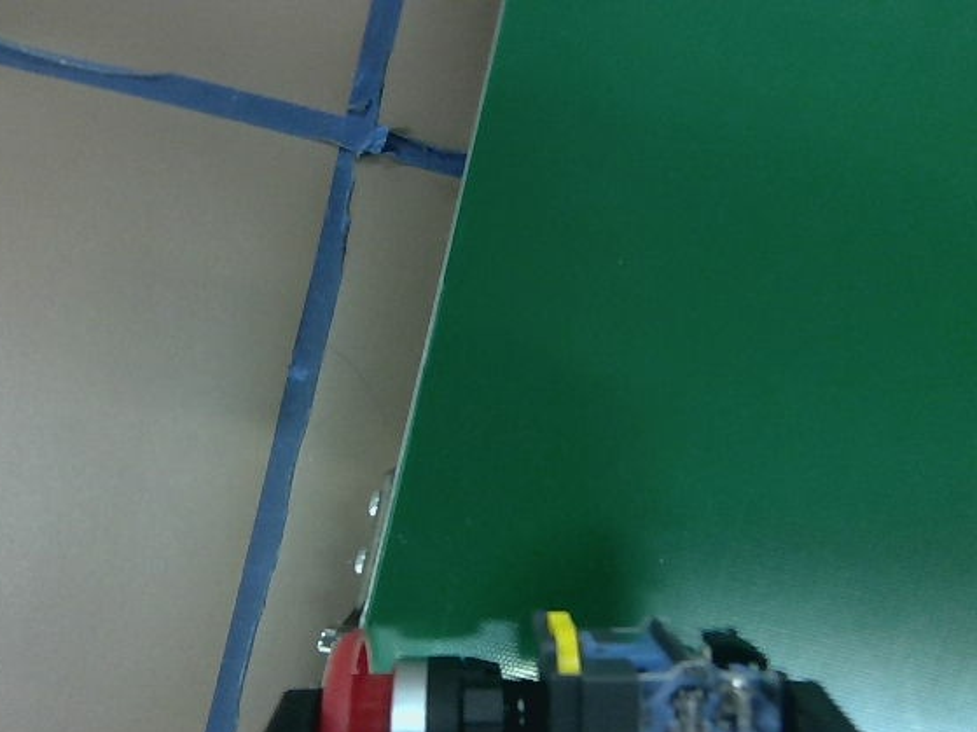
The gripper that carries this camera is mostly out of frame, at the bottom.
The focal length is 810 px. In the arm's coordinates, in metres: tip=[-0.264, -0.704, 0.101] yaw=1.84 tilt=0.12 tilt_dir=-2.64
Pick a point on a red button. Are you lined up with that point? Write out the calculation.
Red button: pixel (495, 724)
Where the gripper would land: (544, 712)
Error right in the picture ≈ -0.009 m
Error up in the picture ≈ 0.007 m
Picture right, in the arm's axes = (cos(yaw), sin(yaw)) = (cos(1.84), sin(1.84)) = (-0.266, 0.964)
Picture up, in the arm's axes = (-sin(yaw), cos(yaw)) = (-0.964, -0.266)
Move = error right · picture right + error up · picture up = -0.009 · (-0.266, 0.964) + 0.007 · (-0.964, -0.266) = (-0.004, -0.011) m
Target = tip + move = (-0.264, -0.704) + (-0.004, -0.011) = (-0.268, -0.715) m
Distance to move = √((-0.004)² + (-0.011)²) = 0.012 m
Lined up (within 0.02 m)? 0.012 < 0.02, so yes
